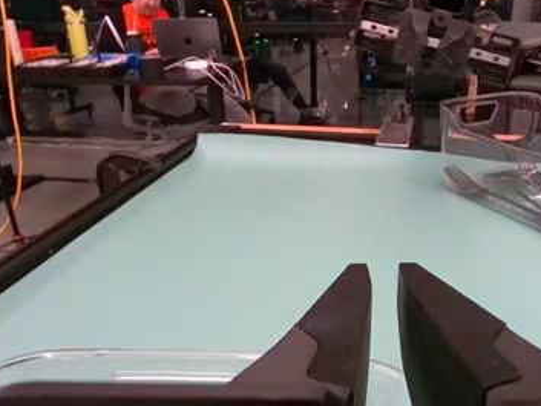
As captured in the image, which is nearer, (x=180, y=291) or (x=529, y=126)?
(x=180, y=291)

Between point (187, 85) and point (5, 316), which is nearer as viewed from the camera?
point (5, 316)

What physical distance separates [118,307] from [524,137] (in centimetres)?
58.7

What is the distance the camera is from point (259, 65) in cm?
377.8

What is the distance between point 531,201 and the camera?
544 millimetres

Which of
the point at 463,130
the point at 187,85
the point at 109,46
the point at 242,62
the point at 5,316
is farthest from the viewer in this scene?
the point at 109,46

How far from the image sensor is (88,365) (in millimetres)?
353

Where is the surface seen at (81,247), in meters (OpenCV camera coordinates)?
(-0.183, 0.043, 0.515)

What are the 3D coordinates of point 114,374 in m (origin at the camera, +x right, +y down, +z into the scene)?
(-0.101, 0.113, 0.343)

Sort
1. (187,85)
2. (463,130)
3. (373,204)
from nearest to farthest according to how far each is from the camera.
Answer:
1. (373,204)
2. (463,130)
3. (187,85)

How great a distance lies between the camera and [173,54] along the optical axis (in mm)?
2429

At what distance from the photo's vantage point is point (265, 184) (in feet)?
2.122

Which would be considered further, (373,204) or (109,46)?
(109,46)

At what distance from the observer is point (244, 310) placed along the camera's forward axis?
1.313 feet

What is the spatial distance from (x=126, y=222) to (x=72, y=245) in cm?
6.2

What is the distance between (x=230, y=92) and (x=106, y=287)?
1.936m

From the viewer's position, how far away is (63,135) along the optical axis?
4020mm

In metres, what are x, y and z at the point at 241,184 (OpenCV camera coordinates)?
(-0.035, -0.024, 0.650)

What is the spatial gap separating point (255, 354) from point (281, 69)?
3653mm

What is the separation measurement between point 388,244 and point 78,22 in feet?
8.229

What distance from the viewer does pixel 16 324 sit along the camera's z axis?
401mm

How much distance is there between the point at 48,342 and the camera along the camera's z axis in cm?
37.9

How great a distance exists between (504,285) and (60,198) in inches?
116.75
